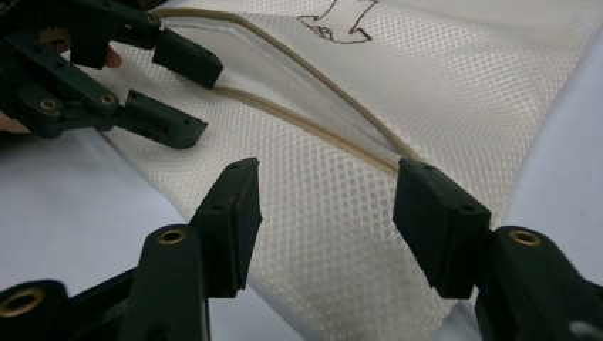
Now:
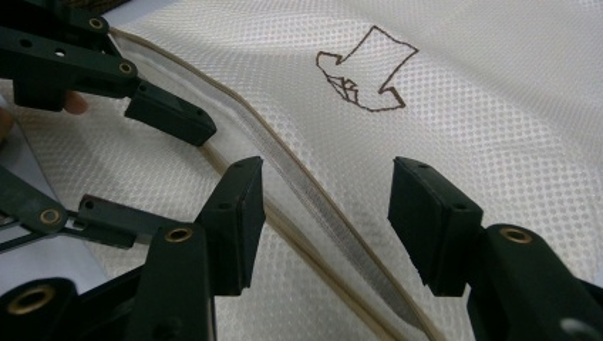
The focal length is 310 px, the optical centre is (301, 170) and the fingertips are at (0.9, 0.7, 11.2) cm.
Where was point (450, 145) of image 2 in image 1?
[412, 59]
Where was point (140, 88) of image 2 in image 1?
[163, 32]
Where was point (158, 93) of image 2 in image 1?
[177, 36]
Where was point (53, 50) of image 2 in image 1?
[102, 3]
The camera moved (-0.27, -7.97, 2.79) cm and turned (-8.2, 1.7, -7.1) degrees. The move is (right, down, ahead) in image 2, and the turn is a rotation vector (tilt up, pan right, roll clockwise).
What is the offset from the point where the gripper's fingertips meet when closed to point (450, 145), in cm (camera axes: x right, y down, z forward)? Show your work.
Match in image 1: (412, 59)
Lens distortion: small
Without the rotation = (412, 59) rotated by (8.2, -1.7, 7.1) degrees = (424, 23)
Parallax in y = 23 - 145 = -122 px
Pixels from centre = 23 - 170 = -147 px
Depth = (focal length * move down - pixels from centre * move ahead) / parallax = (310 * (-7.97) - (-147) * 2.79) / (-122) = (-2470.7 - (-410.13)) / (-122) = -2060.57 / (-122) = 16.9 cm
Right of the camera = (x - centre x) * depth / focal length = (450 - 301) * 16.9 / 310 = 8.1 cm
Down from the camera = (y - centre y) * depth / focal length = (145 - 170) * 16.9 / 310 = -1.4 cm
From the fingertips = (right, down, depth) - fingertips = (8.1, -1.4, 16.9) - (0.9, 0.7, 11.2) = (7.2, -2.1, 5.7) cm
Between the fingers? no
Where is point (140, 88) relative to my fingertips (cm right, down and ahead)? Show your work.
Match in image 1: (163, 32)
Lens distortion: small
Without the rotation = (163, 32) rotated by (8.2, -1.7, 7.1) degrees = (163, -46)
Parallax in y = -46 - 88 = -134 px
Pixels from centre = -46 - 170 = -216 px
Depth = (focal length * move down - pixels from centre * move ahead) / parallax = (310 * (-7.97) - (-216) * 2.79) / (-134) = (-2470.7 - (-602.64)) / (-134) = -1868.06 / (-134) = 13.9 cm
Right of the camera = (x - centre x) * depth / focal length = (140 - 301) * 13.9 / 310 = -7.2 cm
Down from the camera = (y - centre y) * depth / focal length = (88 - 170) * 13.9 / 310 = -3.7 cm
From the fingertips = (right, down, depth) - fingertips = (-7.2, -3.7, 13.9) - (0.9, 0.7, 11.2) = (-8.1, -4.4, 2.7) cm
Between the fingers? no
